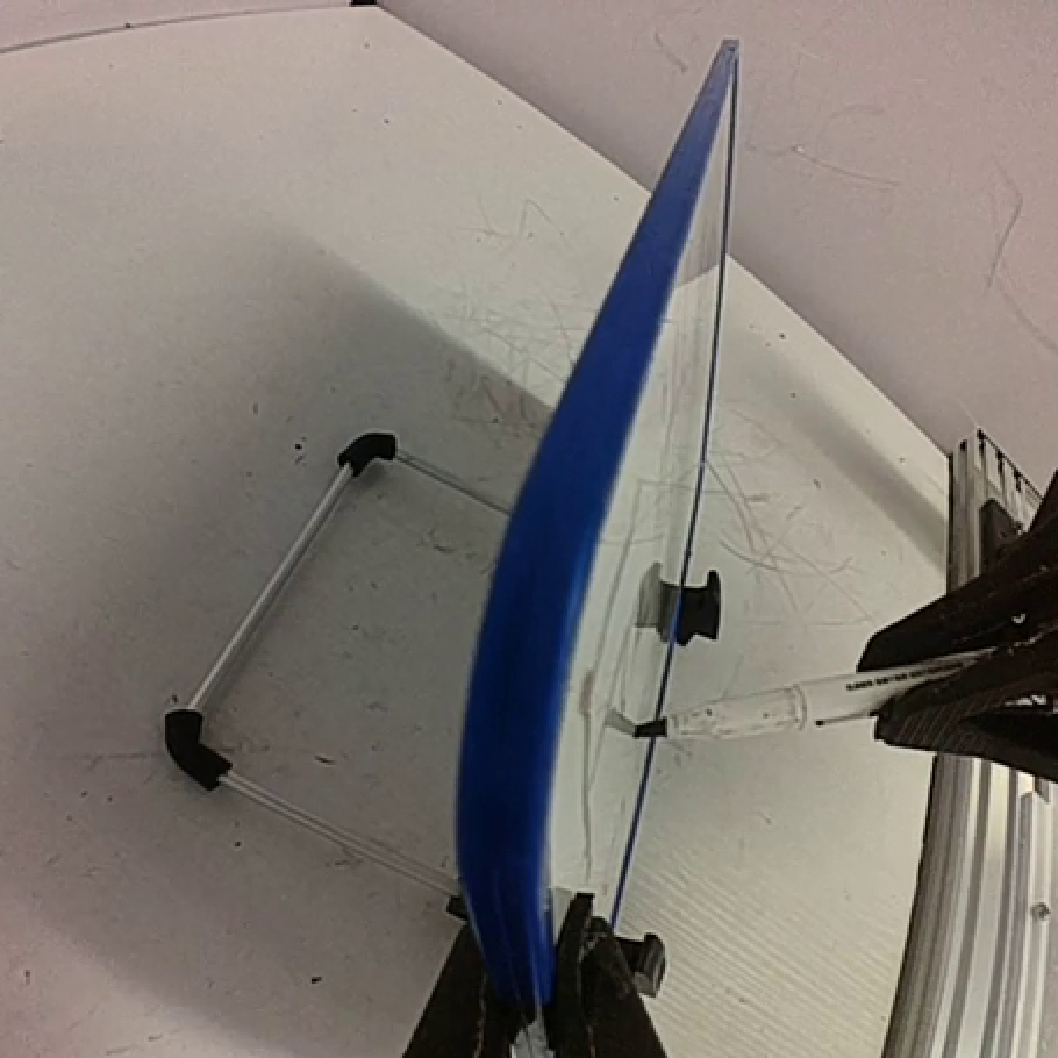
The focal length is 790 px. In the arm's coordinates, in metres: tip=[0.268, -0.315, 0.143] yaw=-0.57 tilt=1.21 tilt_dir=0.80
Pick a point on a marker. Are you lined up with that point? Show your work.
Marker: at (770, 710)
Spot straight below the gripper: (304, 1021)
Error right in the picture ~ 0.056 m
Error up in the picture ~ 0.053 m
Picture right, in the arm's axes = (cos(yaw), sin(yaw)) = (cos(-0.57), sin(-0.57)) = (0.842, -0.540)
Picture up, in the arm's axes = (-sin(yaw), cos(yaw)) = (0.540, 0.842)
Move = error right * picture right + error up * picture up = 0.056 * (0.842, -0.540) + 0.053 * (0.540, 0.842) = (0.076, 0.014) m
Goal = tip + move = (0.268, -0.315) + (0.076, 0.014) = (0.344, -0.301) m
Distance to move = sqrt(0.076**2 + 0.014**2) = 0.077 m
Lined up (within 0.02 m)? 0.077 >= 0.02, so no
